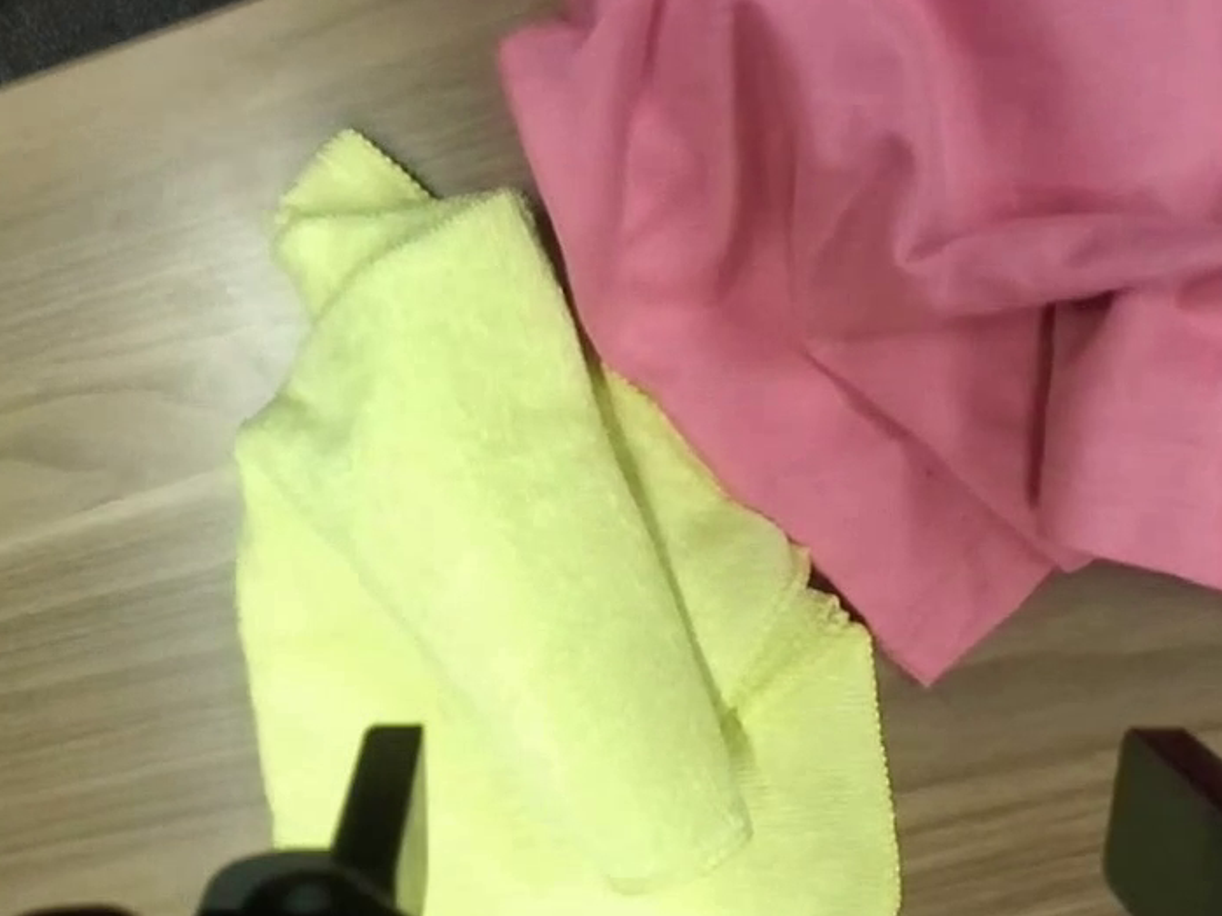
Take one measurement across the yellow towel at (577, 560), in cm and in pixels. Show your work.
Real size ~ 13.9 cm
Edges: (238, 579), (794, 549)
Size in the image = sqrt((794 - 238)**2 + (579 - 549)**2) = 557 px
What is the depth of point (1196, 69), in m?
0.28
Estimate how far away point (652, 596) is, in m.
0.29
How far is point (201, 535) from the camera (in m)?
0.33
